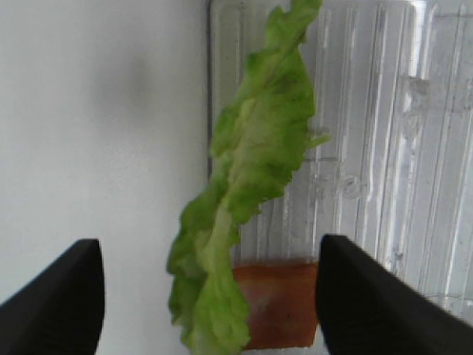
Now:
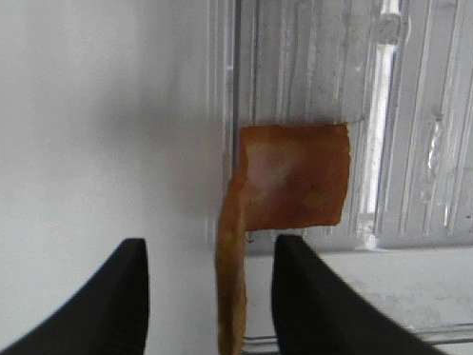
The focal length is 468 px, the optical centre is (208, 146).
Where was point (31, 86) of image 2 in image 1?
[52, 238]
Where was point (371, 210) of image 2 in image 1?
hidden
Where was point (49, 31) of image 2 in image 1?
[66, 197]
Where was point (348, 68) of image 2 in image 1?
[318, 217]
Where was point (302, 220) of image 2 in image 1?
[280, 342]
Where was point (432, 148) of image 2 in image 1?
hidden
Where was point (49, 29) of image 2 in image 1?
[67, 195]
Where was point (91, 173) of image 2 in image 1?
hidden
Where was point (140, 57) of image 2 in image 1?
[141, 214]
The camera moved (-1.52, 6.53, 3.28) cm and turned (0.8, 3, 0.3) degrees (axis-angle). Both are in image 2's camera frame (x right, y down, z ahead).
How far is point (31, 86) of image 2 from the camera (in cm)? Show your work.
Same point in image 1: (52, 238)
Lens distortion: small
Without the rotation = (52, 238) rotated by (-0.8, -3, -0.3) degrees = (24, 248)
Shift in y = 248 − 86 = 162 px
Pixels from centre = 248 − 146 = 102 px
Depth = (focal length × move down − pixels from centre × move ahead) ÷ shift = (468 × 6.53 − 102 × 3.28) ÷ 162 = (3056.04 − 334.56) ÷ 162 = 2721.48 ÷ 162 = 16.8 cm
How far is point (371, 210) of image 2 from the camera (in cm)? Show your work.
Same point in image 1: hidden, so can't triangulate
Depth ≈ 19.9 cm
